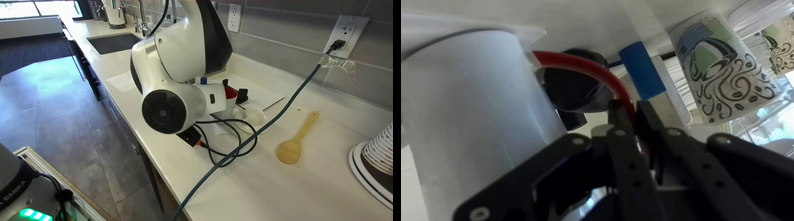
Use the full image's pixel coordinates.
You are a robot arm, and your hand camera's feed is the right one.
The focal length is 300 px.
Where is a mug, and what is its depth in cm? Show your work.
Pixel: (469, 111)
Edges: (411, 150), (538, 83)
Apparent span = √((538 − 411)² + (150 − 83)²) = 144 px
Actual span ≈ 7.1 cm
Depth = focal length × actual span / apparent span = 300 × 7.1 / 144 = 14.8 cm
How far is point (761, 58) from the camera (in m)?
0.628
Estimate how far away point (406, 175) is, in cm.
43.7
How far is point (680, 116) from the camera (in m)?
0.432
